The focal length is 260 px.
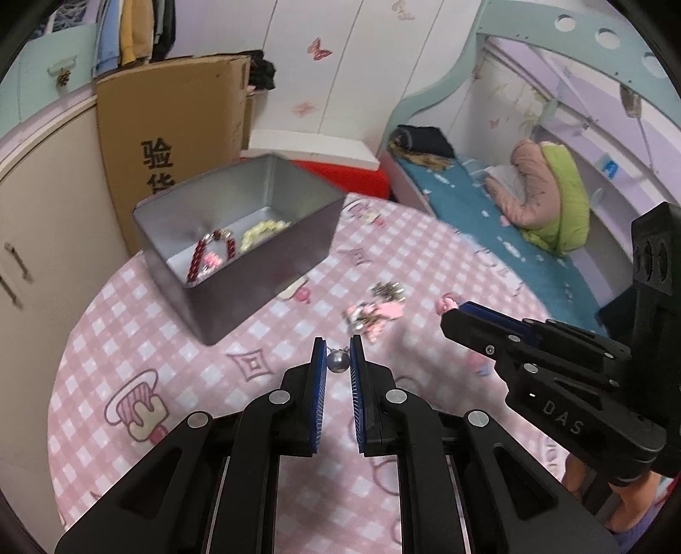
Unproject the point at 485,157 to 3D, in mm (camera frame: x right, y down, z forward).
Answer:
(1092, -925, 1529)

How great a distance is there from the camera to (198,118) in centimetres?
53.0

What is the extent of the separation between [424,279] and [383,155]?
1368mm

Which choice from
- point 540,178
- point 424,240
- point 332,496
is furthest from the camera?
point 540,178

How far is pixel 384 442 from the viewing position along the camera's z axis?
65mm

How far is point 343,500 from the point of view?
12.1 centimetres

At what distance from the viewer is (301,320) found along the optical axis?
198mm

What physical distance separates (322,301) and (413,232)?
16.4cm

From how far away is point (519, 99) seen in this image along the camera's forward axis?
113.7cm

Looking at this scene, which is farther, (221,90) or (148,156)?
(148,156)

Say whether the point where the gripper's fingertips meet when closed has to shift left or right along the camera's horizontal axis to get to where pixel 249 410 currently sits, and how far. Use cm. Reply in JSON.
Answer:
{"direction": "left", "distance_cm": 2.6}

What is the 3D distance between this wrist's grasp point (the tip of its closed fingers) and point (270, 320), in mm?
77

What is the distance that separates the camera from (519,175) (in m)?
1.150

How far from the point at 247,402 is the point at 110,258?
0.954m

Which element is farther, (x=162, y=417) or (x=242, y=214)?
(x=242, y=214)

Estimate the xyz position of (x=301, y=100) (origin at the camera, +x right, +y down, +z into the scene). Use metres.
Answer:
(-0.183, -0.963, 1.134)

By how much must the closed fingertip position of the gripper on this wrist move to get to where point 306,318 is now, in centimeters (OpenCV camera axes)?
(-2.3, -0.9, 6.9)

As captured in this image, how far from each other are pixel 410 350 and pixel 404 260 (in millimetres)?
104

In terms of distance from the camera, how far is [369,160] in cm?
118.7

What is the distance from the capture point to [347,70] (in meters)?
1.025

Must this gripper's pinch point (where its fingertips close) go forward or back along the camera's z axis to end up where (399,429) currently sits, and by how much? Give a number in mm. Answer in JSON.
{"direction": "back", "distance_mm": 62}

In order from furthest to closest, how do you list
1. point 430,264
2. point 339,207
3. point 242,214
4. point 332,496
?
point 430,264 → point 242,214 → point 339,207 → point 332,496

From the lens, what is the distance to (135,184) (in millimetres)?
620

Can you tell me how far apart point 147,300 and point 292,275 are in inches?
4.83

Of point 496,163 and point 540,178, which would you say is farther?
point 496,163

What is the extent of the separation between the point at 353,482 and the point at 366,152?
1408 mm

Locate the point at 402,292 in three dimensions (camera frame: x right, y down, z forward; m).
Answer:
(0.062, 0.007, 0.237)
